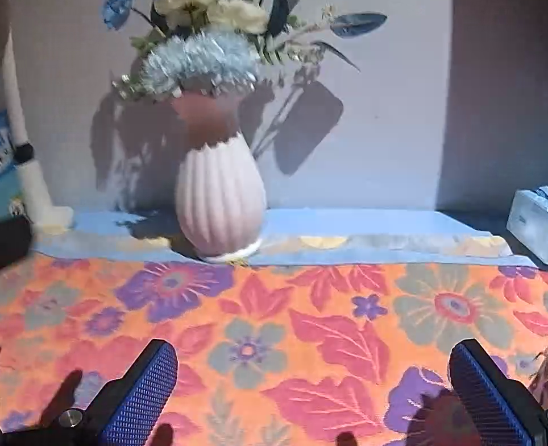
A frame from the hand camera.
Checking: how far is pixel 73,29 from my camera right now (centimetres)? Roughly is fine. 40
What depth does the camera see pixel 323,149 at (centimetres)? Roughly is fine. 42
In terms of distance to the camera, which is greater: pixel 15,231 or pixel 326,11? pixel 326,11
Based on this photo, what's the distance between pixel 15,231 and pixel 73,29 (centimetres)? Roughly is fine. 46
